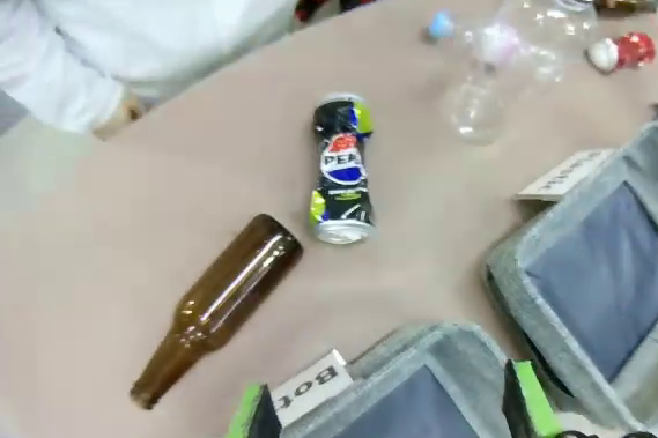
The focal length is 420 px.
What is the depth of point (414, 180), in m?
0.412
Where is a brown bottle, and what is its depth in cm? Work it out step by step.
Pixel: (256, 261)
Opposite edges: (186, 294), (233, 334)
Apparent size = sqrt((233 - 186)^2 + (334 - 294)^2) = 62 px
Real size ≈ 5.0 cm
Depth = focal length * real size / apparent size = 420 * 5.0 / 62 = 33.9 cm
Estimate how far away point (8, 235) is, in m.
0.329
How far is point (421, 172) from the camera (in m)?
0.415
